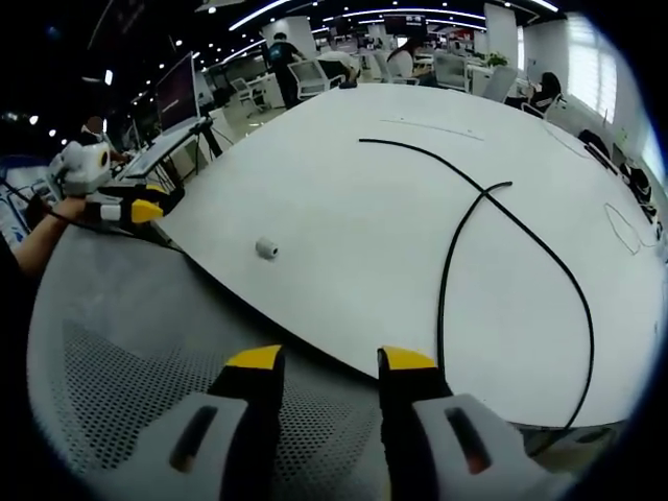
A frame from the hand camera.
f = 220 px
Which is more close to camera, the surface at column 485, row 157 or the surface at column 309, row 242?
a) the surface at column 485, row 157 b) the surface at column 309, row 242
b
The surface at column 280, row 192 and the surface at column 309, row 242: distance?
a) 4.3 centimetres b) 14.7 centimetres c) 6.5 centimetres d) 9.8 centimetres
b
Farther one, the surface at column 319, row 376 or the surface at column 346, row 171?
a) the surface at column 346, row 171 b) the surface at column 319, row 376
a
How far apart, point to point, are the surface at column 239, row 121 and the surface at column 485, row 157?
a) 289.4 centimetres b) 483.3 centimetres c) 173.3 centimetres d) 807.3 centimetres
b
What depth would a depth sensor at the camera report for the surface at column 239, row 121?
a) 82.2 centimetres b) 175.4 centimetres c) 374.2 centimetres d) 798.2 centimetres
c
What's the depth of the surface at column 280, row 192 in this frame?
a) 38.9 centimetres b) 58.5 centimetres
a
